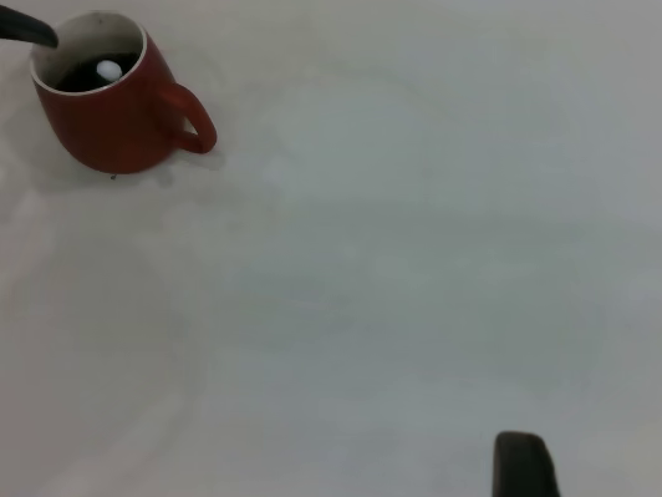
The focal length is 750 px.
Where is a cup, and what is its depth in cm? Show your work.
Position in the image: (112, 121)
Edge pixels: (61, 144), (166, 64)
Apparent size = √((166 − 61)² + (144 − 64)²) = 132 px
Actual size ≈ 9.8 cm
Distance = focal length × actual size ÷ apparent size = 750 × 9.8 ÷ 132 = 55.7 cm
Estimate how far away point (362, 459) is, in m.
0.467
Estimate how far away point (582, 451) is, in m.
0.468
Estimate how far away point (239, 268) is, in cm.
53.4
